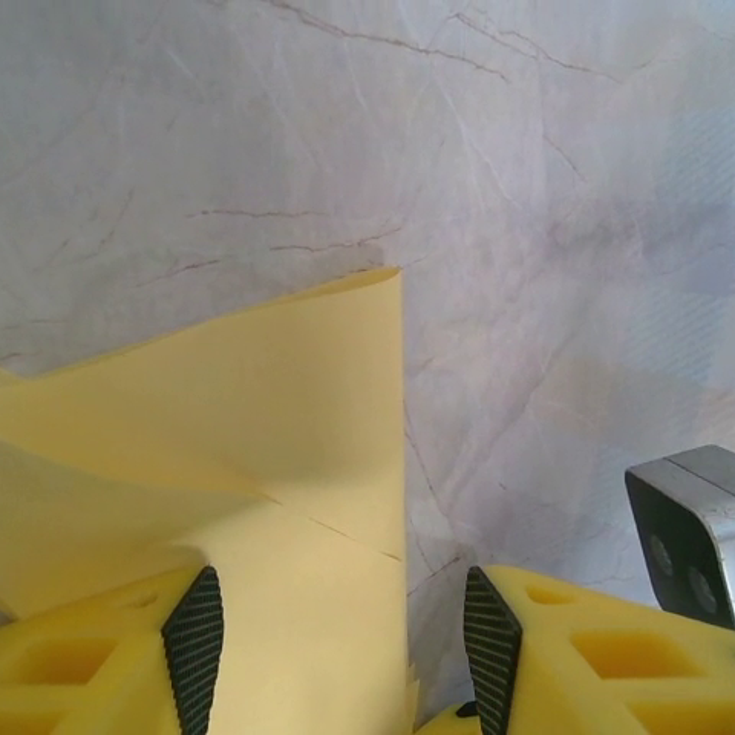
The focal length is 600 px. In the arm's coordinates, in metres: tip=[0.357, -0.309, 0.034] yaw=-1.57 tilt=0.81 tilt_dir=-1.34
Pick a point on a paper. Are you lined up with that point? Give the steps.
Paper: at (236, 440)
Where the gripper would land if it went straight down: (274, 557)
Gap right in the picture ≈ -0.006 m
Gap up in the picture ≈ 0.024 m
Picture right, in the arm's axes = (cos(yaw), sin(yaw)) = (cos(-1.57), sin(-1.57)) = (0.001, -1.000)
Picture up, in the arm's axes = (-sin(yaw), cos(yaw)) = (1.000, 0.001)
Move = gap right × picture right + gap up × picture up = -0.006 × (0.001, -1.000) + 0.024 × (1.000, 0.001) = (0.024, 0.006) m
Goal = tip + move = (0.357, -0.309) + (0.024, 0.006) = (0.381, -0.303) m
Distance to move = √(0.024² + 0.006²) = 0.025 m
Lined up (within 0.02 m)? 0.025 ≥ 0.02, so no
